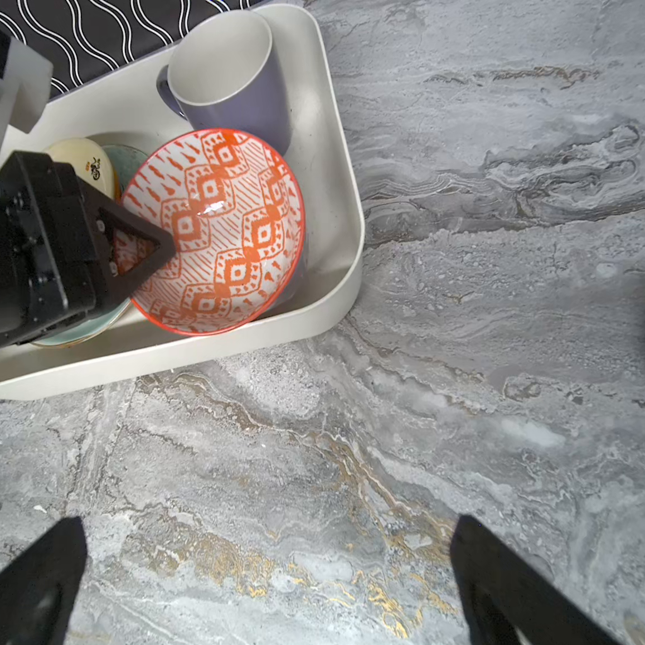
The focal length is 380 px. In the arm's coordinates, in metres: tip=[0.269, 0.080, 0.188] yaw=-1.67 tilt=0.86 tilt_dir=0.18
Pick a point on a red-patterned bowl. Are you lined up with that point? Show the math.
Red-patterned bowl: pixel (217, 189)
Where the gripper would land if it went straight down: (345, 496)
Gap right in the picture ≈ -0.071 m
Gap up in the picture ≈ 0.201 m
Picture right, in the arm's axes = (cos(yaw), sin(yaw)) = (cos(-1.67), sin(-1.67)) = (-0.099, -0.995)
Picture up, in the arm's axes = (-sin(yaw), cos(yaw)) = (0.995, -0.099)
Move = gap right × picture right + gap up × picture up = -0.071 × (-0.099, -0.995) + 0.201 × (0.995, -0.099) = (0.207, 0.051) m
Target = tip + move = (0.269, 0.080) + (0.207, 0.051) = (0.476, 0.131) m
Length of the move = √(0.207² + 0.051²) = 0.213 m
Lined up (within 0.02 m)? 0.213 ≥ 0.02, so no
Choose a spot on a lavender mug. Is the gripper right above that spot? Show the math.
Lavender mug: pixel (236, 57)
Where the gripper would land if it went straight down: (345, 496)
Gap right in the picture ≈ -0.057 m
Gap up in the picture ≈ 0.318 m
Picture right, in the arm's axes = (cos(yaw), sin(yaw)) = (cos(-1.67), sin(-1.67)) = (-0.099, -0.995)
Picture up, in the arm's axes = (-sin(yaw), cos(yaw)) = (0.995, -0.099)
Move = gap right × picture right + gap up × picture up = -0.057 × (-0.099, -0.995) + 0.318 × (0.995, -0.099) = (0.322, 0.025) m
Target = tip + move = (0.269, 0.080) + (0.322, 0.025) = (0.591, 0.105) m
Length of the move = √(0.322² + 0.025²) = 0.323 m
Lined up (within 0.02 m)? 0.323 ≥ 0.02, so no
